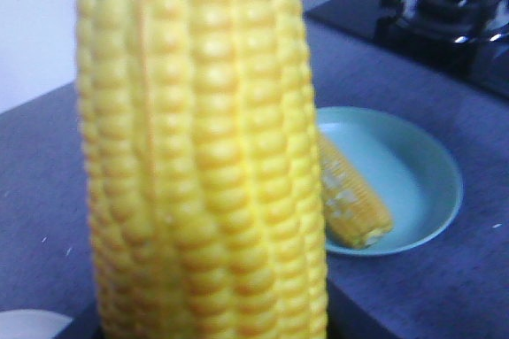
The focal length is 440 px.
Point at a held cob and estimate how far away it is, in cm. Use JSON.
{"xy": [203, 221], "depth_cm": 7.7}
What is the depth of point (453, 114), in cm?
52.5
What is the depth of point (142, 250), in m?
0.08
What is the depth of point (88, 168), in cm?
8.4
